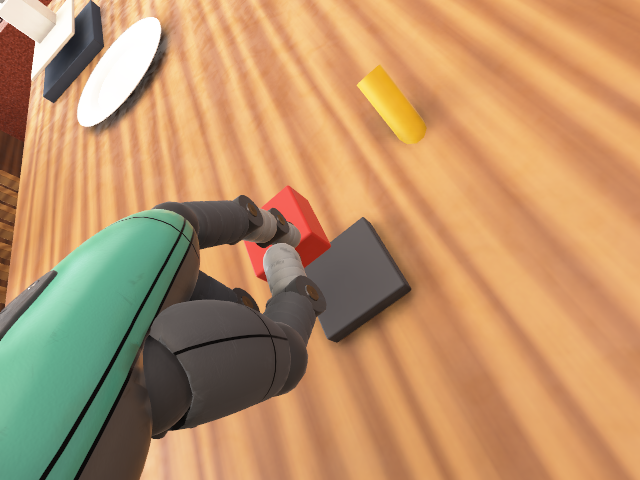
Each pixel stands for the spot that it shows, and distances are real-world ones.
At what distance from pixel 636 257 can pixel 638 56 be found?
0.158 metres

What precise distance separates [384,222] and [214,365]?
310 millimetres

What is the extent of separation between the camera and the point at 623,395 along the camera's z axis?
252 millimetres

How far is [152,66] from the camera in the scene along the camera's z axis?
83.1cm

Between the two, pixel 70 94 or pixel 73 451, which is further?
pixel 70 94

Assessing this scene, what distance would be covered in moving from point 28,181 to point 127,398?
43.22 inches

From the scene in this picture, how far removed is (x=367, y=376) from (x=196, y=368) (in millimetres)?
272

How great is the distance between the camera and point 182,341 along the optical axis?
94mm

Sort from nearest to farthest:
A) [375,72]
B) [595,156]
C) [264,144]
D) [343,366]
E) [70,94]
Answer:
[595,156] → [343,366] → [375,72] → [264,144] → [70,94]

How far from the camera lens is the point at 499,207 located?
0.338m

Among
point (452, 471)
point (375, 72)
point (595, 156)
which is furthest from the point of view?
point (375, 72)

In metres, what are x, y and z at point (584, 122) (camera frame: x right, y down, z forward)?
(0.197, -0.088, 0.326)

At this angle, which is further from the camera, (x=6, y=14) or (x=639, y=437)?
(x=6, y=14)

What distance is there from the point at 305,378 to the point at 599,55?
351 millimetres

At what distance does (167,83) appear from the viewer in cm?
76.4

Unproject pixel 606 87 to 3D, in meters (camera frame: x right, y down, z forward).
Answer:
(0.214, -0.114, 0.327)

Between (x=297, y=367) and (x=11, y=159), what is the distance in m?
2.831

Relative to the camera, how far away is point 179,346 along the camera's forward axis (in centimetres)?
9.3

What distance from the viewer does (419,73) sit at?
0.439 metres

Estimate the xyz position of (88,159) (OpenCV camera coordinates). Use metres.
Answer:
(-0.440, -0.153, 0.831)

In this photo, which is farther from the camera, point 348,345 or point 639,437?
point 348,345

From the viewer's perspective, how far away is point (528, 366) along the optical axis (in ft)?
0.935

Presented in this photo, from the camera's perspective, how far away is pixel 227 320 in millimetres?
104
